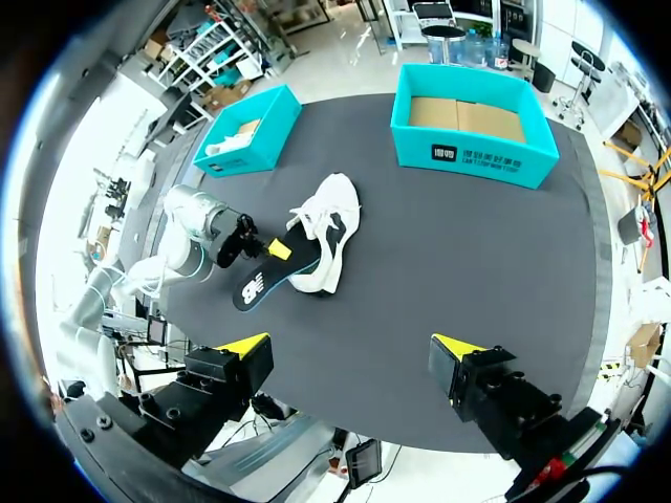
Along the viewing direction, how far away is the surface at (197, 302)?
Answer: 0.643 metres
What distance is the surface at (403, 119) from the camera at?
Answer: 0.456 metres
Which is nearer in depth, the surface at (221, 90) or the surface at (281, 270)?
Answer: the surface at (281, 270)
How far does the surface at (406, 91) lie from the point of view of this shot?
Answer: 0.474 metres
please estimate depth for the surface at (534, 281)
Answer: 0.357 metres
